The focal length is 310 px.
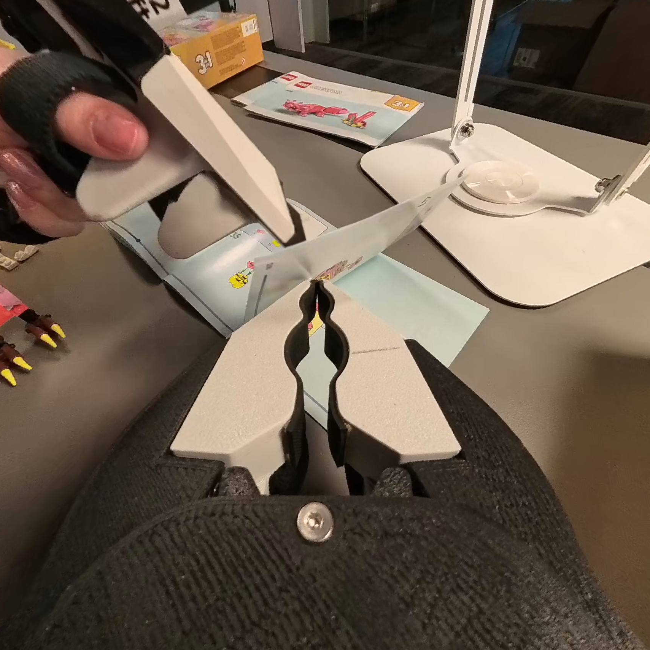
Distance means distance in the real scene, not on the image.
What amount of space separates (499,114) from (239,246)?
34.6 cm

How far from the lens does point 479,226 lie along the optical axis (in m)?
0.24

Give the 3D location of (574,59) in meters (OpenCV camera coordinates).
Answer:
(1.595, -1.714, 1.906)

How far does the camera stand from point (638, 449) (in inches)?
5.95

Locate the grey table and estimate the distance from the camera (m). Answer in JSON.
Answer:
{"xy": [112, 359], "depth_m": 0.192}

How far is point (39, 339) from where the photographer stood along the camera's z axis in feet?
0.67

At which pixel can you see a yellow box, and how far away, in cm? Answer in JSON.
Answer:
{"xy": [218, 48], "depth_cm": 42.6}

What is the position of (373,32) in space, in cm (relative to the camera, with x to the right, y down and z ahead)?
(48.0, -296.6, 293.5)

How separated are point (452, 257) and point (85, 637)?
0.24 meters

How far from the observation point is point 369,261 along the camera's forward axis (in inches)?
8.91

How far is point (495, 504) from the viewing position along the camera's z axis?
59 millimetres

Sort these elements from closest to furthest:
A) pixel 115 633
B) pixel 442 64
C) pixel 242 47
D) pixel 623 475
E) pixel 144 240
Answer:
pixel 115 633 → pixel 623 475 → pixel 144 240 → pixel 242 47 → pixel 442 64

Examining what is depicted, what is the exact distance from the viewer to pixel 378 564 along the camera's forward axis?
4.8cm

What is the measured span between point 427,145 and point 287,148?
150mm

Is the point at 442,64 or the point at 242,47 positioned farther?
the point at 442,64

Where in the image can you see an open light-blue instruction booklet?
(199, 261)

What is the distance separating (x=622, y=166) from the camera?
27.8 cm

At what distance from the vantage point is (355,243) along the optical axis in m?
0.15

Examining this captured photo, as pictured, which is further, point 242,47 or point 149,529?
point 242,47

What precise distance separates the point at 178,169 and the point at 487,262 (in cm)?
20.1
